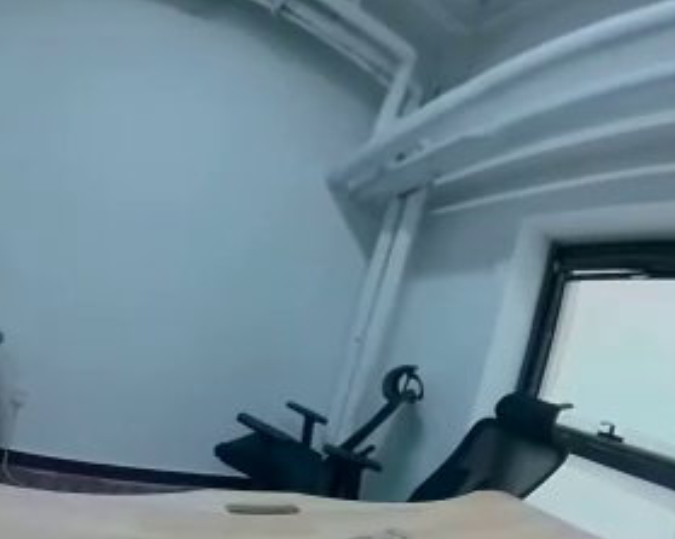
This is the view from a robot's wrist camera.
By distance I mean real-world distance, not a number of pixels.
The straight-line distance between the point at x=90, y=286 and the point at x=555, y=487 is 2.3 m.
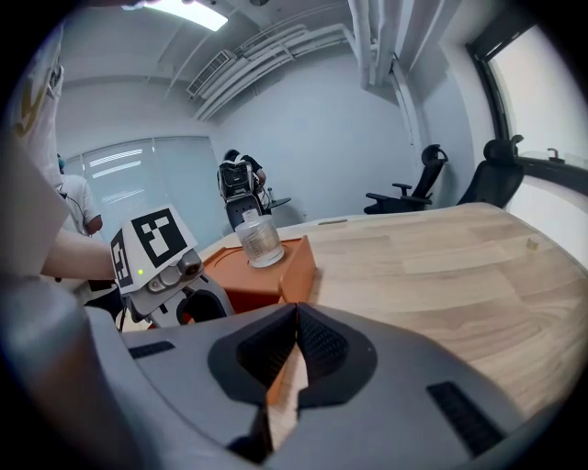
The straight-line distance between the point at x=200, y=246 and the point at x=353, y=148 is 2.7 m.
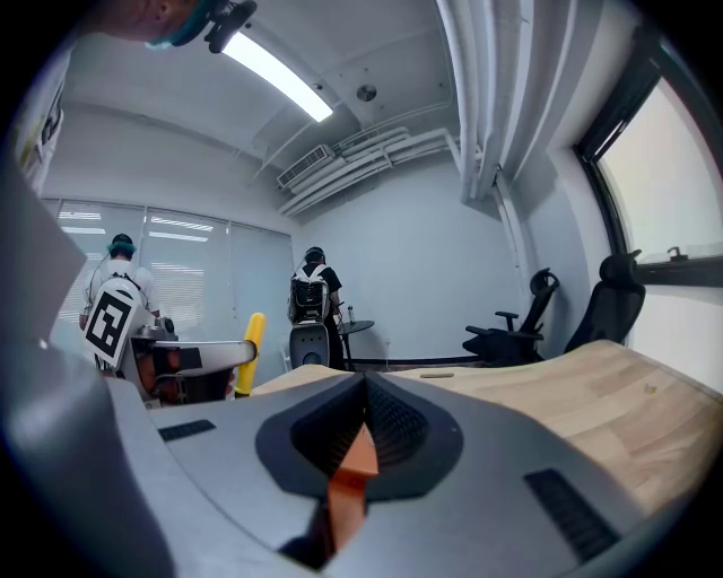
The straight-line distance between the point at x=351, y=133 and the point at x=331, y=189 is 0.9 m.
